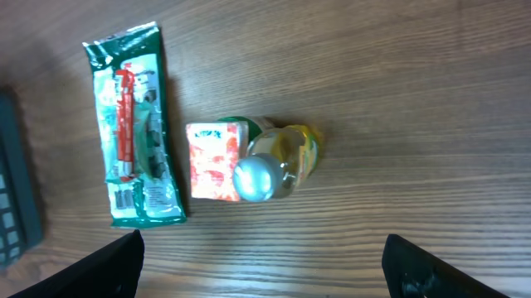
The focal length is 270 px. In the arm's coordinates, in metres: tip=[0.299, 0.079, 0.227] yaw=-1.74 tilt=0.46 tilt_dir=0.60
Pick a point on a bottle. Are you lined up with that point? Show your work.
Bottle: at (277, 165)
Going straight down, the gripper lands at: (329, 158)
Gap right in the picture ≈ -0.022 m
Gap up in the picture ≈ 0.014 m (measured parallel to the ground, though from here the point appears below the landing spot)
Picture right, in the arm's axes = (cos(yaw), sin(yaw)) = (cos(-1.74), sin(-1.74)) = (-0.168, -0.986)
Picture up, in the arm's axes = (-sin(yaw), cos(yaw)) = (0.986, -0.168)
Move = gap right · picture right + gap up · picture up = -0.022 · (-0.168, -0.986) + 0.014 · (0.986, -0.168) = (0.018, 0.019) m
New position = tip + move = (0.299, 0.079) + (0.018, 0.019) = (0.317, 0.098) m
Length of the move = √(0.018² + 0.019²) = 0.026 m
Lined up (within 0.02 m)? 0.026 ≥ 0.02, so no
